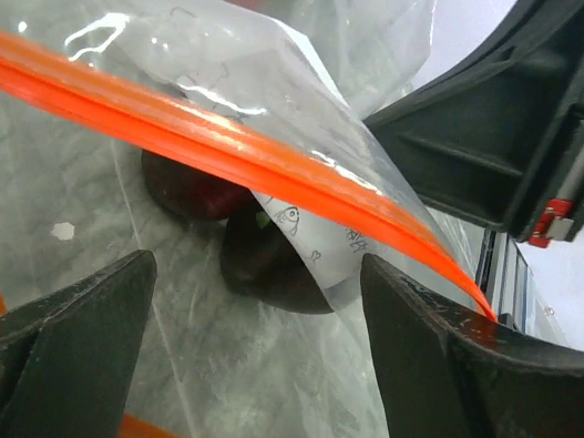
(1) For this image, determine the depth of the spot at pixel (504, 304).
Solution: 479 millimeters
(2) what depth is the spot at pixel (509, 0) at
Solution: 501 millimeters
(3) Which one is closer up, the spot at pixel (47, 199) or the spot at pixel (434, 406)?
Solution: The spot at pixel (434, 406)
